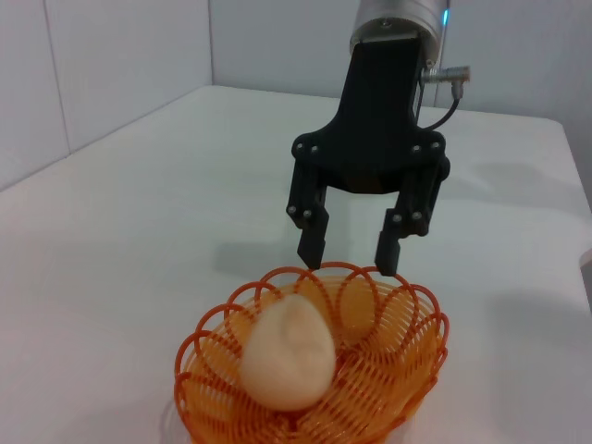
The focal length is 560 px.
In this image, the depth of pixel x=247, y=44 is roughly 94.0 cm.
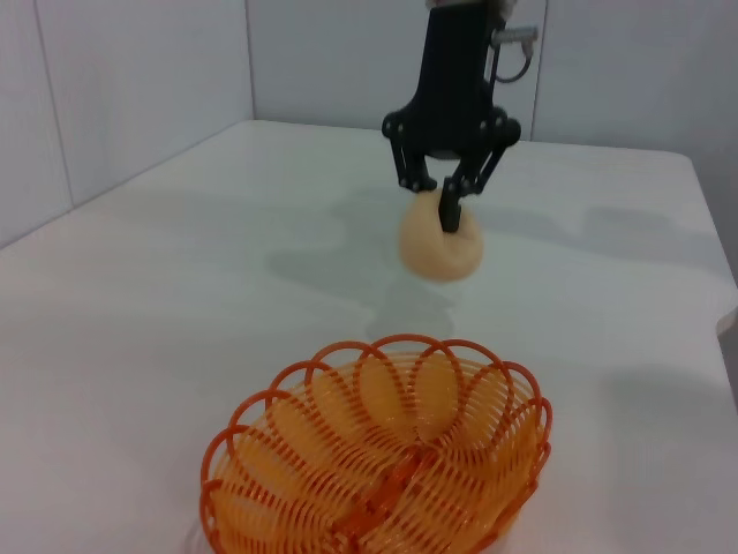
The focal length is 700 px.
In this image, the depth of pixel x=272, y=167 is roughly 80.1 cm.
